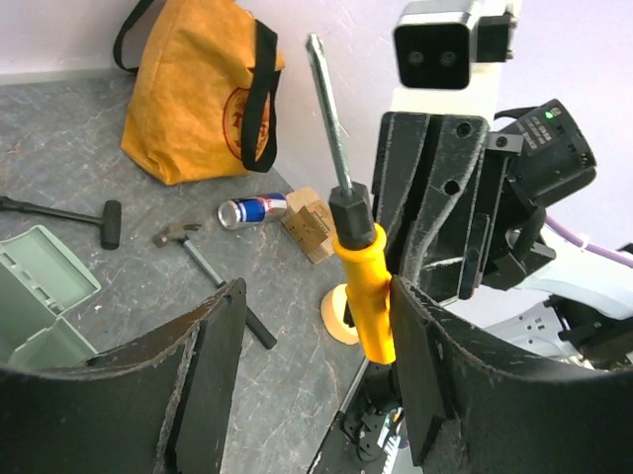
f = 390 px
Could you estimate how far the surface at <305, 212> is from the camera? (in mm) 746 millimetres
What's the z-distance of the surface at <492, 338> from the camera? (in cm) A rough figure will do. 9 centimetres
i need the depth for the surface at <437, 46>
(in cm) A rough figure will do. 20 centimetres
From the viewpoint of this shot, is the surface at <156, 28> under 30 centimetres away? No
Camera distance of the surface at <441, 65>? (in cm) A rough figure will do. 21 centimetres
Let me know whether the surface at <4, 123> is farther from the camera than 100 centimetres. No
